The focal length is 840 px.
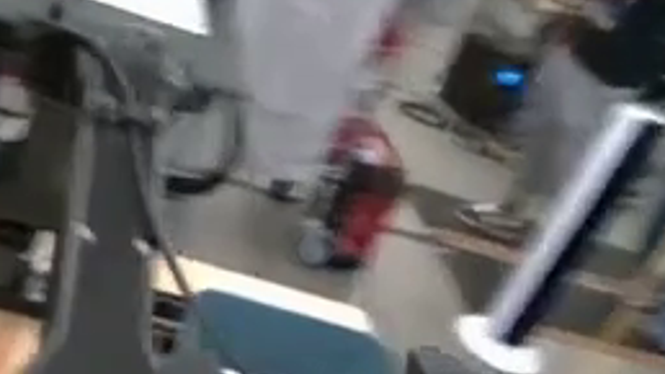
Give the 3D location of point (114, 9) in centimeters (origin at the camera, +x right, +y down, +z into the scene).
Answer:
(-29.5, -23.9, 111.0)

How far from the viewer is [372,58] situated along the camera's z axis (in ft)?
8.154

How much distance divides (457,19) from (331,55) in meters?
3.453

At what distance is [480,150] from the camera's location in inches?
195.90

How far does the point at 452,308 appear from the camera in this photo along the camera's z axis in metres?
3.082

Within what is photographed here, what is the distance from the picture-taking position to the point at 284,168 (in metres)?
2.593

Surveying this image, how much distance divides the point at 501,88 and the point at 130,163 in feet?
16.026

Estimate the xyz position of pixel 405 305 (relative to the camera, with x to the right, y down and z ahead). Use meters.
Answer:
(0.248, 0.417, 2.945)

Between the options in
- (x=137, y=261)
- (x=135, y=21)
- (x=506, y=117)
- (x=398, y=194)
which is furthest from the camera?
(x=506, y=117)

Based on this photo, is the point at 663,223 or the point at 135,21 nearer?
the point at 135,21

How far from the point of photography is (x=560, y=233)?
2.758 metres

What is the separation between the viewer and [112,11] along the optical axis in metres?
1.099

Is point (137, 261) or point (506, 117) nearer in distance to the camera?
point (137, 261)

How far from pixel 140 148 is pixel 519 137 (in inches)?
189.34

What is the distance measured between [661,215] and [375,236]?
5.154 feet

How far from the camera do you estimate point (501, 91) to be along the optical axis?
5.102 m

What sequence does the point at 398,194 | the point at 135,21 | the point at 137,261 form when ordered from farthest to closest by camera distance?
1. the point at 398,194
2. the point at 135,21
3. the point at 137,261

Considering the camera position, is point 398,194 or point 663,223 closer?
point 398,194

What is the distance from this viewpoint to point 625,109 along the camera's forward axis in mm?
2613

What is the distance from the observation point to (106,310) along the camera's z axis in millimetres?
316

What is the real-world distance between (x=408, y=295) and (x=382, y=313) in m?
0.228

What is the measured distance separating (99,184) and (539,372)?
278.3 centimetres

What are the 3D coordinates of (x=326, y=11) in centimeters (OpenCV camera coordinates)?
(-2.7, -48.6, 237.8)
